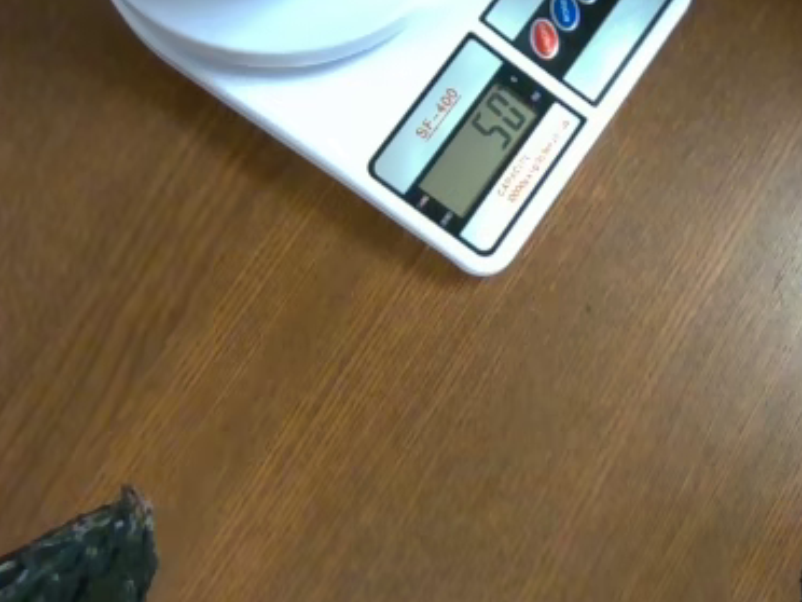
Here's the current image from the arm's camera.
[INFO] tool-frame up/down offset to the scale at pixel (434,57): up by 0.039 m
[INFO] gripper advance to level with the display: 0.197 m
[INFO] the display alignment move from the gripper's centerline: right by 0.004 m; up by 0.018 m
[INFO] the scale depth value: 0.262 m
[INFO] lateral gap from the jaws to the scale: left by 0.021 m
